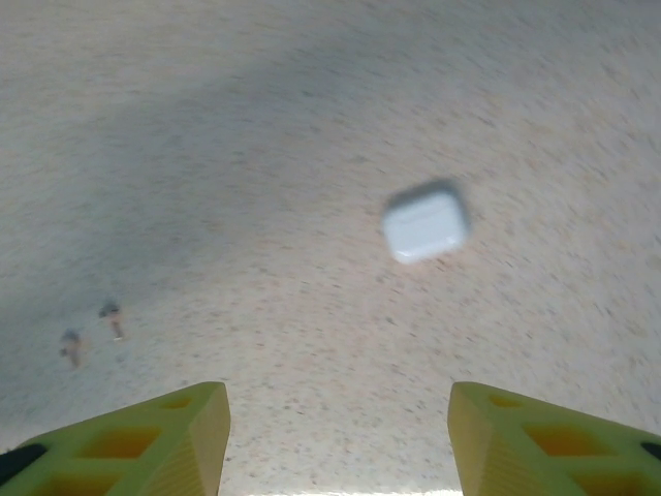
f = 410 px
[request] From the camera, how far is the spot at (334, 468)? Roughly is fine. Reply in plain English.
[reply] 31 cm, roughly.
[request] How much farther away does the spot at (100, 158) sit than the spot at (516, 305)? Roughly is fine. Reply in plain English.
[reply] The spot at (100, 158) is farther by 11 cm.
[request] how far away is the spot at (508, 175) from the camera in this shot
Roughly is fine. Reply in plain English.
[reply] Estimated at 29 cm.
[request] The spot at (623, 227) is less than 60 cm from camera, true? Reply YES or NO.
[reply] YES
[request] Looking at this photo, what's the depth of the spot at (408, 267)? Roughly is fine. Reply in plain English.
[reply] About 31 cm.
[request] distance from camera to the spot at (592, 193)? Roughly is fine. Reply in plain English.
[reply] Looks like 28 cm.
